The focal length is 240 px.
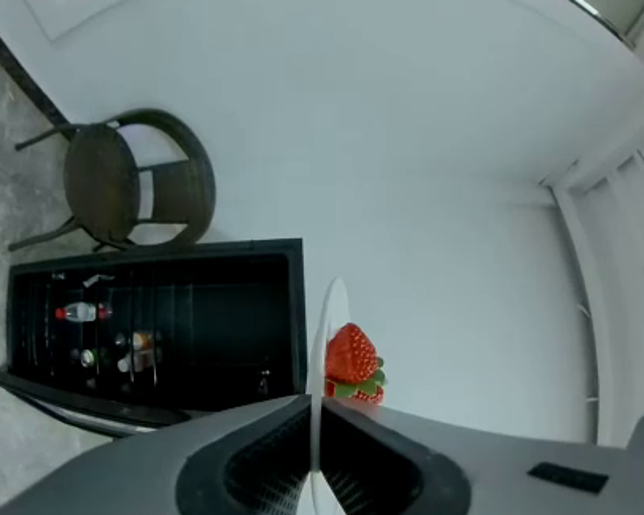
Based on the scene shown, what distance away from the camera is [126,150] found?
0.742 metres

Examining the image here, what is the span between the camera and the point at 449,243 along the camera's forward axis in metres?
1.135

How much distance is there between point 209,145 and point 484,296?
146.2 cm

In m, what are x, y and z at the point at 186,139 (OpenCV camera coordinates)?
(-0.536, -0.490, 0.847)

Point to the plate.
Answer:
(331,315)

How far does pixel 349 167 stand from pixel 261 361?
0.962 meters

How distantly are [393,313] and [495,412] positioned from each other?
2.441 feet

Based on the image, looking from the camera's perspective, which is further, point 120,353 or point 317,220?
point 317,220

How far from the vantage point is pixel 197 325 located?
28.43 inches

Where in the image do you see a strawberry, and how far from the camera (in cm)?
[352, 360], 12.8 cm

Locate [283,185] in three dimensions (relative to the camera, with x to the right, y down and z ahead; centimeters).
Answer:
(-18.4, -35.6, 114.9)

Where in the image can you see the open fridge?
(159,328)

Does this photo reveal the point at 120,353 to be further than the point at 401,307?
No

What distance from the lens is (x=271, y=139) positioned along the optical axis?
0.955 metres

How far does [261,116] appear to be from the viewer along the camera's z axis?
2.777 feet

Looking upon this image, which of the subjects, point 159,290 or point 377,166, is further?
point 377,166

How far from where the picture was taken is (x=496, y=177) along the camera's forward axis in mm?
1237

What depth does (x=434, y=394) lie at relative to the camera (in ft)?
3.013

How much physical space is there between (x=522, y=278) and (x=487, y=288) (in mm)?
273

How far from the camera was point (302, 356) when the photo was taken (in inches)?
18.12
